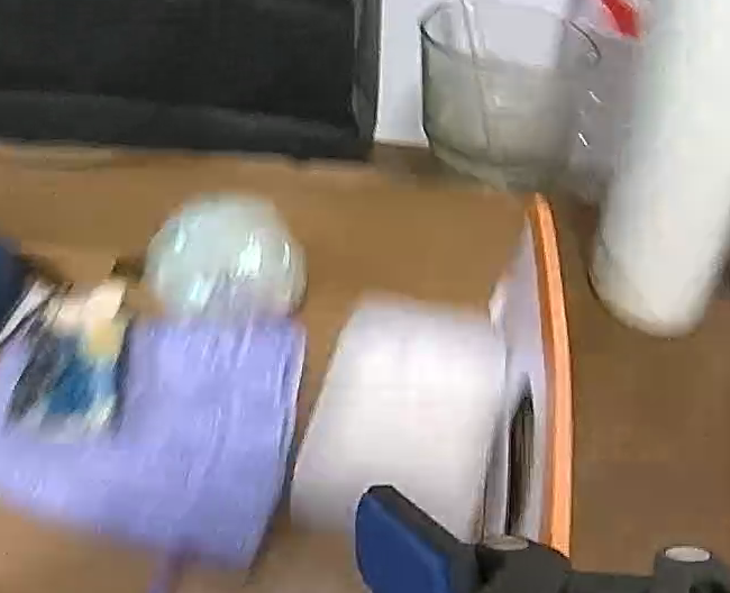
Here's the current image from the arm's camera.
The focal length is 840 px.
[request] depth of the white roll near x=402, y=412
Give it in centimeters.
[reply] 28.4 centimeters.
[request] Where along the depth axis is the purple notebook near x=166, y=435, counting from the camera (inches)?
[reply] 11.3 inches.
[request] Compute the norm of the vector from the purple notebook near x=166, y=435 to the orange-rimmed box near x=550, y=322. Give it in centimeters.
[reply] 13.9 centimeters.
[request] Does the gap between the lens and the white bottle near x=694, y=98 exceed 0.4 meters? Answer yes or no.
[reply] No.
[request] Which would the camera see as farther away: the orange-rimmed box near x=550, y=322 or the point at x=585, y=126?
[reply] The point at x=585, y=126.
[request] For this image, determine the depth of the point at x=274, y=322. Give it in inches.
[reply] 11.9 inches.
